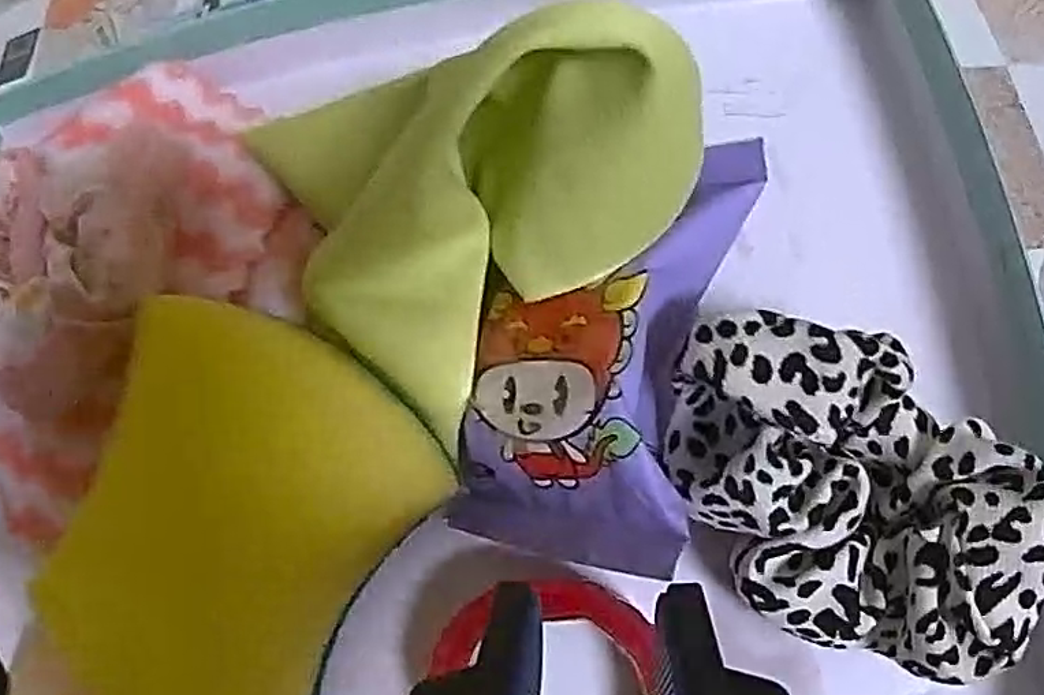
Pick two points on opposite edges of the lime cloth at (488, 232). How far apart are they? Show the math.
Actual span ≈ 8.4 cm
Endpoints: (307, 309), (702, 143)
Apparent span = √((702 - 307)² + (309 - 143)²) = 428 px
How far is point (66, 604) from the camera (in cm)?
16.1
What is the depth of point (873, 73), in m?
0.218
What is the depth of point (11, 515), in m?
0.188
